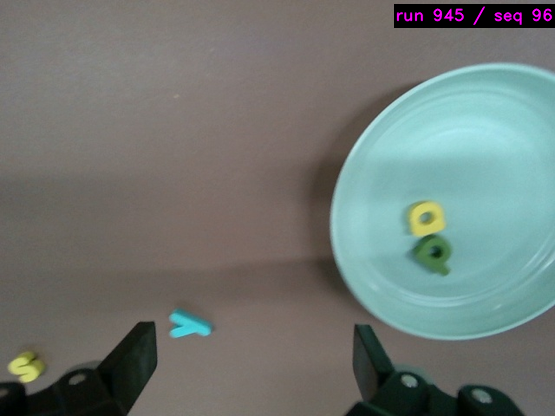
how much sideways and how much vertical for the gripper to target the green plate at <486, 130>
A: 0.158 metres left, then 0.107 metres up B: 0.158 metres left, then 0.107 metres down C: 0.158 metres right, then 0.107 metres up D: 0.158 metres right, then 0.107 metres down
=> C
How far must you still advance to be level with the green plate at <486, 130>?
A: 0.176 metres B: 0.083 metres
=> B
